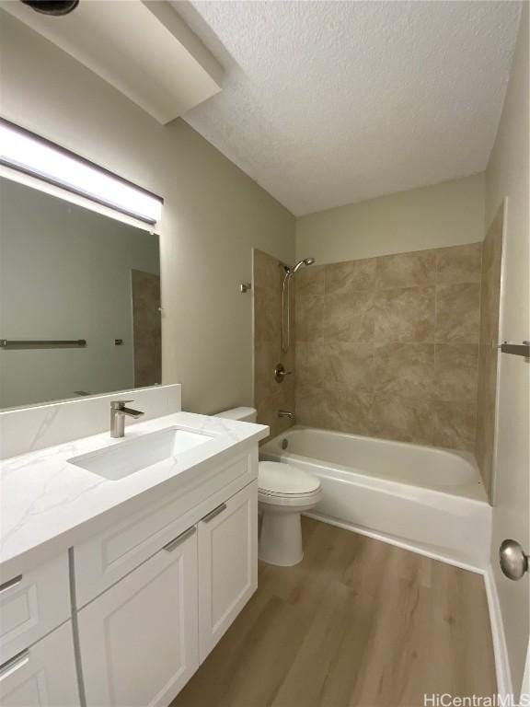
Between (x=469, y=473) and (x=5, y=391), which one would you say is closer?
(x=5, y=391)

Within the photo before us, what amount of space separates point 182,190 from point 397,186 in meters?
1.63

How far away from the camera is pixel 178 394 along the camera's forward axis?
1.53 meters

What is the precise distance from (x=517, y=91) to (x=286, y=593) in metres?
2.39

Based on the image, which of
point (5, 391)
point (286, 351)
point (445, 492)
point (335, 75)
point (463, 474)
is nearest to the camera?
point (5, 391)

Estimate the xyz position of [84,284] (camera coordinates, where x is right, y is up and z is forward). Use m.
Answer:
(-0.73, 0.28, 1.14)

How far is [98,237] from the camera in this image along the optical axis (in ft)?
3.95

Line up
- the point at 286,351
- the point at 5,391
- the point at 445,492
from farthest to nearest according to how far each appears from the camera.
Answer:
the point at 286,351, the point at 445,492, the point at 5,391

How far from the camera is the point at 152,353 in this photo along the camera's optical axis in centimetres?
142

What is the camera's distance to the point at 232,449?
1.02 m

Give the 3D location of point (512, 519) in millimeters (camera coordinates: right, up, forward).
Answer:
(909, -609, 1039)

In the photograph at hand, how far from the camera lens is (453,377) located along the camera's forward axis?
6.89ft

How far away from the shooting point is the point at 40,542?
0.52m

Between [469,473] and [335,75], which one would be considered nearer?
[335,75]

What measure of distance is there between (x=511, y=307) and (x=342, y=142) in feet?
4.24

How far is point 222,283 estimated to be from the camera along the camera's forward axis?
6.01ft

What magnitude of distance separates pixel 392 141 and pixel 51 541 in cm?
226

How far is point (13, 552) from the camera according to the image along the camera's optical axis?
49 cm

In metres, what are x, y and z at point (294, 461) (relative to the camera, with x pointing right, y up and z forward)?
(0.21, -0.76, 1.99)

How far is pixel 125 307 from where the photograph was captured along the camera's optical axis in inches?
51.4

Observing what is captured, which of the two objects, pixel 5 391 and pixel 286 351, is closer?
pixel 5 391

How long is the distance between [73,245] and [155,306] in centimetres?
42

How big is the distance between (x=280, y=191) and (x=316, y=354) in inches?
55.4
